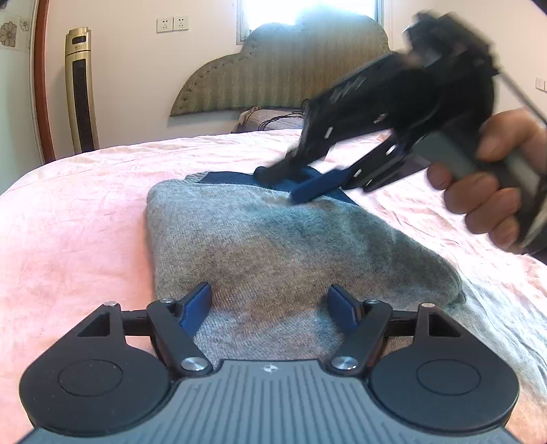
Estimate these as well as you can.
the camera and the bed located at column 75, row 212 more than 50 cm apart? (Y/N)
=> N
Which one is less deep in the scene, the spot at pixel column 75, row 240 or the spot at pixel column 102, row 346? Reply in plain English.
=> In the depth comparison of the spot at pixel column 75, row 240 and the spot at pixel column 102, row 346, the closer one is the spot at pixel column 102, row 346.
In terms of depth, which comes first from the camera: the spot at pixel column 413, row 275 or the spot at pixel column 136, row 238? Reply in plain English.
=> When the spot at pixel column 413, row 275 and the spot at pixel column 136, row 238 are compared by distance to the camera, the closer is the spot at pixel column 413, row 275.
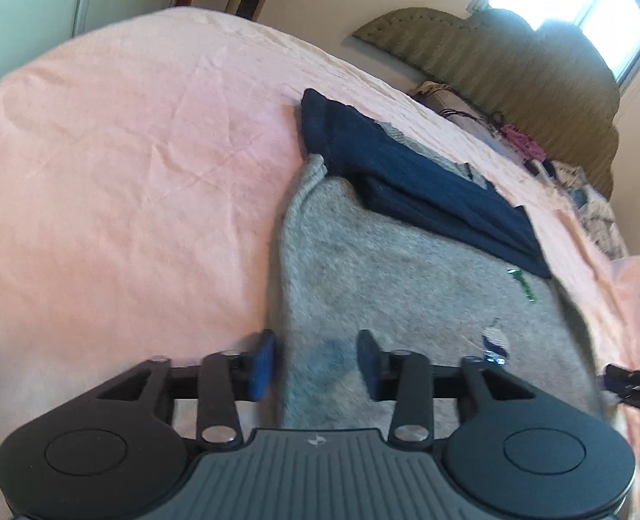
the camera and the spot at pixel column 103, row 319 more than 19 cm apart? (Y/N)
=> N
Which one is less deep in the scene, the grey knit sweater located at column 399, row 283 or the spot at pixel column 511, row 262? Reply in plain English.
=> In the depth comparison of the grey knit sweater located at column 399, row 283 and the spot at pixel column 511, row 262, the closer one is the grey knit sweater located at column 399, row 283.
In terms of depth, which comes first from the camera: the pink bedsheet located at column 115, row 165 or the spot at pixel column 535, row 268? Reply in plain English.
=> When the pink bedsheet located at column 115, row 165 and the spot at pixel column 535, row 268 are compared by distance to the camera, the closer is the pink bedsheet located at column 115, row 165.
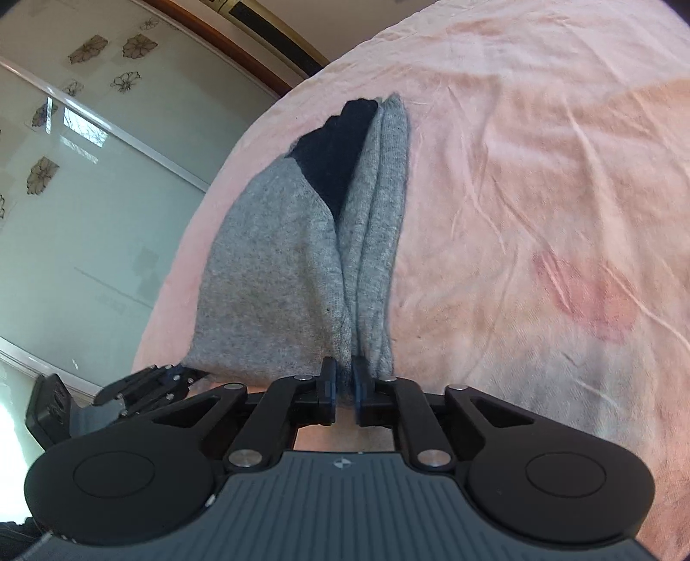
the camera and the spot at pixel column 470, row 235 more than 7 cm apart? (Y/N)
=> Y
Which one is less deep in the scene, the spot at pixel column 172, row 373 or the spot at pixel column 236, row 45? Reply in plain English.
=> In the depth comparison of the spot at pixel column 172, row 373 and the spot at pixel column 236, row 45, the closer one is the spot at pixel column 172, row 373.
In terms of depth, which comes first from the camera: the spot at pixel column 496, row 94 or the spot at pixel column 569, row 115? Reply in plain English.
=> When the spot at pixel column 496, row 94 and the spot at pixel column 569, row 115 are compared by distance to the camera, the closer is the spot at pixel column 569, row 115.
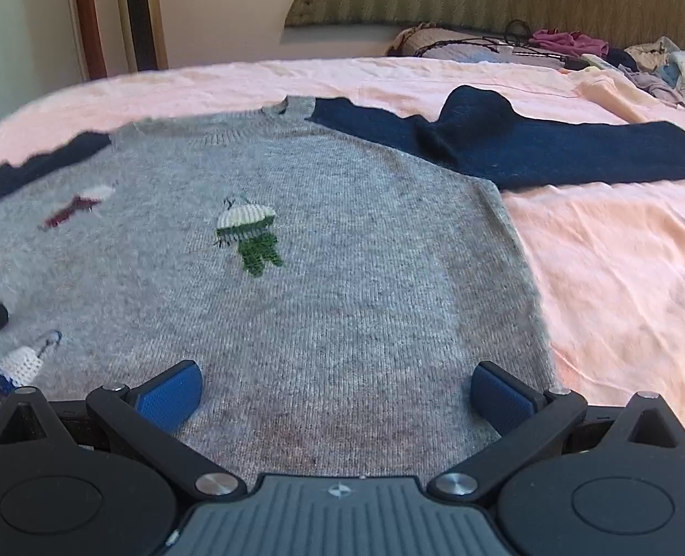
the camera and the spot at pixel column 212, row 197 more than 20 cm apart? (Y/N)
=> Y
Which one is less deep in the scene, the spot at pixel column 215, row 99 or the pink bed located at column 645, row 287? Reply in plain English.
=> In the depth comparison of the spot at pixel column 215, row 99 and the pink bed located at column 645, row 287, the closer one is the pink bed located at column 645, row 287.
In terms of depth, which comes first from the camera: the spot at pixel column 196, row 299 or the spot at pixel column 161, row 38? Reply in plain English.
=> When the spot at pixel column 196, row 299 and the spot at pixel column 161, row 38 are compared by distance to the camera, the closer is the spot at pixel column 196, row 299.
